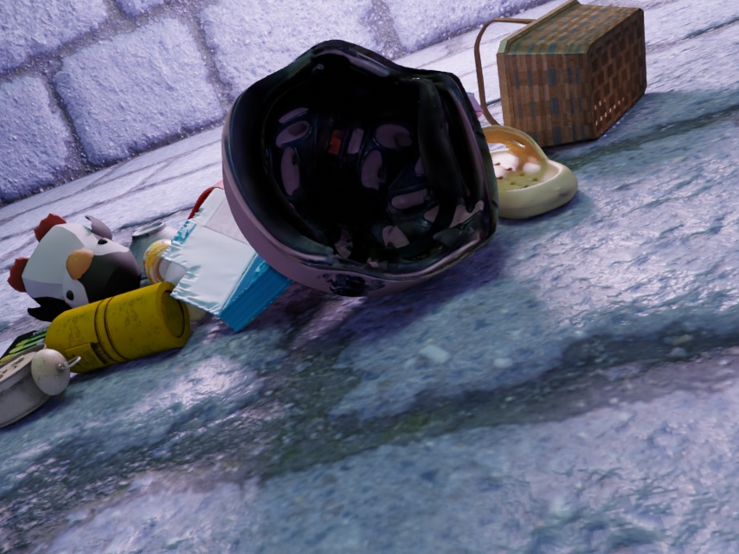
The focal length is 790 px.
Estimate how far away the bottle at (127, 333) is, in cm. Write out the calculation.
Endpoints: (45, 347), (187, 309)
Physical size ~ 15.4 cm
Size in the image = sqrt((187 - 45)**2 + (347 - 309)**2) = 147 px
Depth = focal length * physical size / size in the image = 790 * 15.4 / 147 = 82.8 cm
